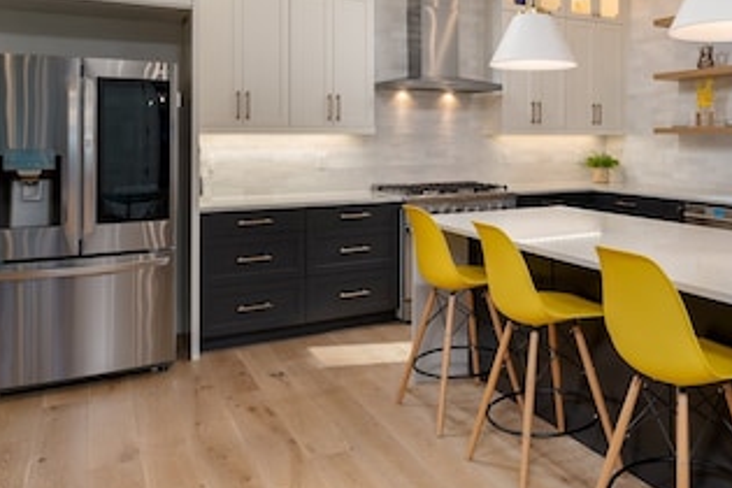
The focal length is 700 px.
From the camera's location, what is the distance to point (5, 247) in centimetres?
382

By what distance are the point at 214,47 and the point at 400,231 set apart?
165cm

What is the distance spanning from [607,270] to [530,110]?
147 inches

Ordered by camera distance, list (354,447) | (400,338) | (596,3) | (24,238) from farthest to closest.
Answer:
(596,3) > (400,338) > (24,238) > (354,447)

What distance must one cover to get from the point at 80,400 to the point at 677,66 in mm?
4574

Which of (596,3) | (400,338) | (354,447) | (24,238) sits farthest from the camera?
(596,3)

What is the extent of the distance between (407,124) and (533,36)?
2.48m

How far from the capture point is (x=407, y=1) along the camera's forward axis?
518 cm

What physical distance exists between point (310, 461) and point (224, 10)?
285 cm

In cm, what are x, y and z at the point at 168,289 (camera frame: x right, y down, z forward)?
(-102, 22, 416)

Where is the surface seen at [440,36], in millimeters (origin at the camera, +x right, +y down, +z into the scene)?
(547, -1540, 5048)

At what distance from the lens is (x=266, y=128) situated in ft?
15.5

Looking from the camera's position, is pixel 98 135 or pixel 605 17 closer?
pixel 98 135

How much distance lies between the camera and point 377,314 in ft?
16.1

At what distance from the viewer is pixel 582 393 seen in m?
2.90

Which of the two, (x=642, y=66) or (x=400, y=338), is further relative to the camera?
(x=642, y=66)

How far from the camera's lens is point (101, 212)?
3945 mm

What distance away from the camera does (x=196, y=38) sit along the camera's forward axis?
416 centimetres

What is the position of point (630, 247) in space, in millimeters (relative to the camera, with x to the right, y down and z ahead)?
(946, 16, 2403)

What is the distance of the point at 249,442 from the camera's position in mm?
3176

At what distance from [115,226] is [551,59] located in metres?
2.41

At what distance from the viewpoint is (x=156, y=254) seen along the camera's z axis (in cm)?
411

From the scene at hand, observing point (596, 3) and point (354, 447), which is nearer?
point (354, 447)
